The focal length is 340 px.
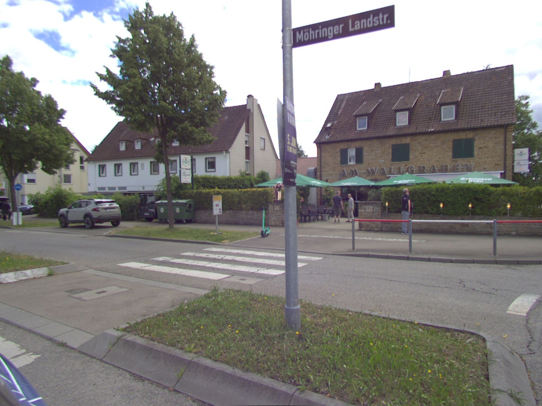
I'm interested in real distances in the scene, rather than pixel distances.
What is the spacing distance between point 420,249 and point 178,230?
10376mm

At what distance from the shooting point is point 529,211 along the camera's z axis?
12307 mm

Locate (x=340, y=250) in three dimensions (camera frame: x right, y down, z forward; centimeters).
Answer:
(204, 135, 983)

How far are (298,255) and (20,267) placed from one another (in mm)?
6390

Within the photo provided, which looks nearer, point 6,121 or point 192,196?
point 192,196

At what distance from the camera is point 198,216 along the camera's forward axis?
2116 centimetres

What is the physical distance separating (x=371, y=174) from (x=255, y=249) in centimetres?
2055

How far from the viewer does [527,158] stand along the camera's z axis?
2407cm

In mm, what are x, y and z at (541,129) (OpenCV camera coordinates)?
(31305, -8232, 38647)

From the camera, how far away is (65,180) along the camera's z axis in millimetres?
55470

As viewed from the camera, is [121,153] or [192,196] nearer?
[192,196]

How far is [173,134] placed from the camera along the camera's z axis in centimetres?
1730

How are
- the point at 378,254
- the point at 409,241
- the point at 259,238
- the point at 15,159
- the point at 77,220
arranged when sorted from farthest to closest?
the point at 15,159 → the point at 77,220 → the point at 259,238 → the point at 409,241 → the point at 378,254

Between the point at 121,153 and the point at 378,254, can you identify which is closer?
the point at 378,254

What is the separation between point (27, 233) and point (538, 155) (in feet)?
159

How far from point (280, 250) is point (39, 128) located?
67.4ft

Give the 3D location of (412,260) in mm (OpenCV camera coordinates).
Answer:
(3570, 1419, 8511)

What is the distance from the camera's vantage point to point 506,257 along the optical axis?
8.26 metres

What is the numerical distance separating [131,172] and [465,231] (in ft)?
116

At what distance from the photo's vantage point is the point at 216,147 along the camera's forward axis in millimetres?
33625

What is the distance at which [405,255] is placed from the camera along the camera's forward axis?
345 inches

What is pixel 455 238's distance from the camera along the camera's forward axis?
11.8 meters

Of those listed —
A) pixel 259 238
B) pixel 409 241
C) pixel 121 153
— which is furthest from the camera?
pixel 121 153
